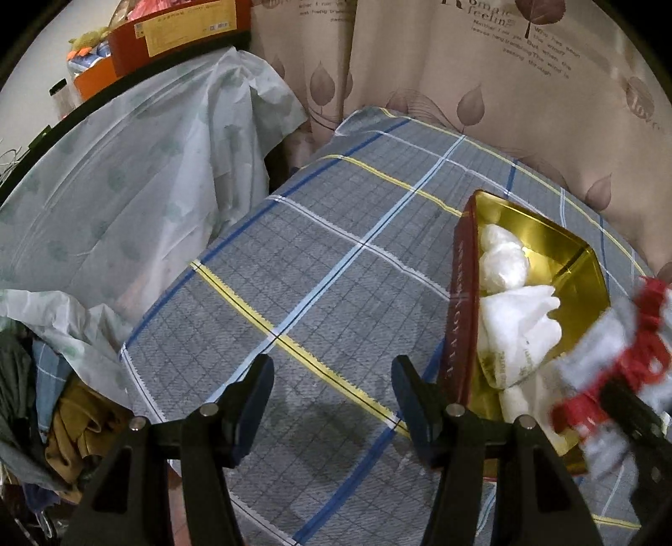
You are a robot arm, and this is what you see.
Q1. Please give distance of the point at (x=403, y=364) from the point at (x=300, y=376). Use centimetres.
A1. Roughly 8.2 centimetres in a straight line.

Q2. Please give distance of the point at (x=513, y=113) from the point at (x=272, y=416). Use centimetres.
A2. Roughly 53.1 centimetres in a straight line.

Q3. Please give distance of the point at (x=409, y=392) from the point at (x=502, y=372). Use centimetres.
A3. Roughly 9.6 centimetres in a straight line.

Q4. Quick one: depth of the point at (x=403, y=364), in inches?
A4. About 4.3 inches.

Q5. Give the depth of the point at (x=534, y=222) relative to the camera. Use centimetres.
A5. Around 20.0 centimetres.

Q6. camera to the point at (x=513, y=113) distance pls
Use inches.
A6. The camera is 10.9 inches from the point at (x=513, y=113).

